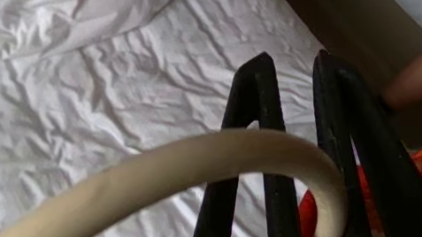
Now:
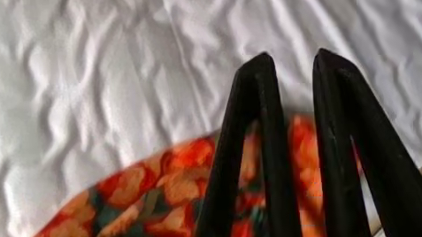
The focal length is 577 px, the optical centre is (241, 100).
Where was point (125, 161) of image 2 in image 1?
out of view
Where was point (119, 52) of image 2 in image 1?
out of view
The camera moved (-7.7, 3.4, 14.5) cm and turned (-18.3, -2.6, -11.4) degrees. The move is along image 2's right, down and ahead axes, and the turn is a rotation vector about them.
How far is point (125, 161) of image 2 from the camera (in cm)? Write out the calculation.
Match in image 1: out of view, so can't triangulate
Estimated depth ≈ 65.5 cm
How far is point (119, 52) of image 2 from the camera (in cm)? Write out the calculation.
Match in image 1: out of view, so can't triangulate
Estimated depth ≈ 69.1 cm
